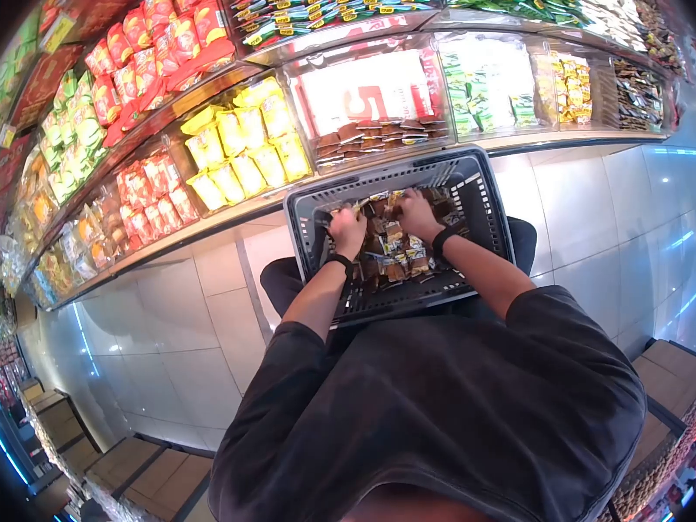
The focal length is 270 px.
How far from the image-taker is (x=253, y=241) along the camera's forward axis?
1201 mm

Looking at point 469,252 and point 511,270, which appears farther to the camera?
point 469,252

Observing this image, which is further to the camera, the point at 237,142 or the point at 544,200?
the point at 544,200

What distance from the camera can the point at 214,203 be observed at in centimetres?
56.4

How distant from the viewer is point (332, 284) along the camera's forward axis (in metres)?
0.490

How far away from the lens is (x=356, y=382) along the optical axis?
0.892 ft

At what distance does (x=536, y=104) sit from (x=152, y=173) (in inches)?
38.90

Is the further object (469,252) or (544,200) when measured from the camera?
(544,200)

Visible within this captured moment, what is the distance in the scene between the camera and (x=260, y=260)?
3.963 ft

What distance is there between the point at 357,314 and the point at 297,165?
35.3cm

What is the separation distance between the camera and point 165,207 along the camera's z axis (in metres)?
0.559

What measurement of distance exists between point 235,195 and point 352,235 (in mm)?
284

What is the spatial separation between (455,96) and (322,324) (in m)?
0.556

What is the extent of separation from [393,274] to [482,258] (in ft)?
0.972

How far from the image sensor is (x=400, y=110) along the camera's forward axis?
54.5 cm

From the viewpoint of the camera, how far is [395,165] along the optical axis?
0.558 m

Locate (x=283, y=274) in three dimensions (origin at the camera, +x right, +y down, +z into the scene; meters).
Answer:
(-0.169, 0.035, 0.689)

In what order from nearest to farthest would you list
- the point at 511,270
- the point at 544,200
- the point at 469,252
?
1. the point at 511,270
2. the point at 469,252
3. the point at 544,200

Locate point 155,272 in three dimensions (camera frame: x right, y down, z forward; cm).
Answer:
(-106.2, 6.3, 119.6)

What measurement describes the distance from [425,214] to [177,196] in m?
0.582

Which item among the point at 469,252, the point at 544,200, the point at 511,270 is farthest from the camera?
the point at 544,200

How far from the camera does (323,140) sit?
21.29 inches

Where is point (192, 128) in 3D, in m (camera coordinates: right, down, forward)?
(-0.360, -0.306, 0.487)
